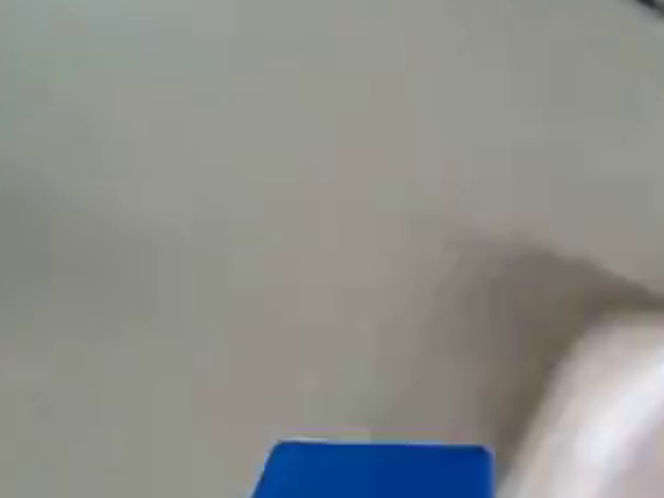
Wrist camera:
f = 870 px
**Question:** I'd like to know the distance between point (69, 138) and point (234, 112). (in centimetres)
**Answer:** 8.1cm

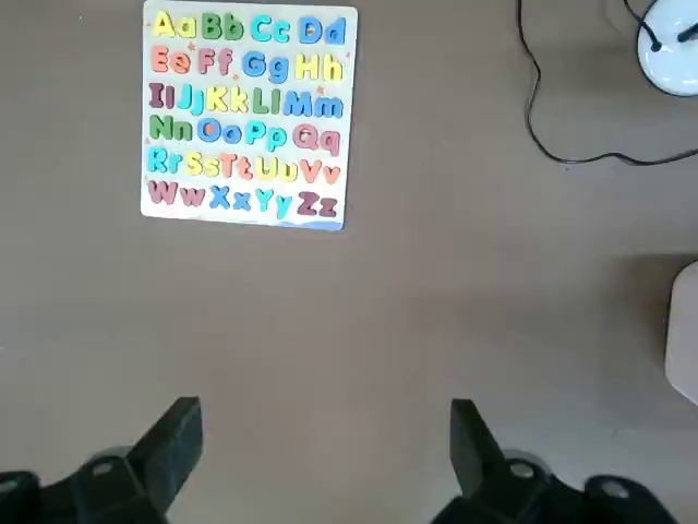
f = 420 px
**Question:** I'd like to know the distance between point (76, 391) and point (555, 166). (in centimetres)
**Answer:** 80.6cm

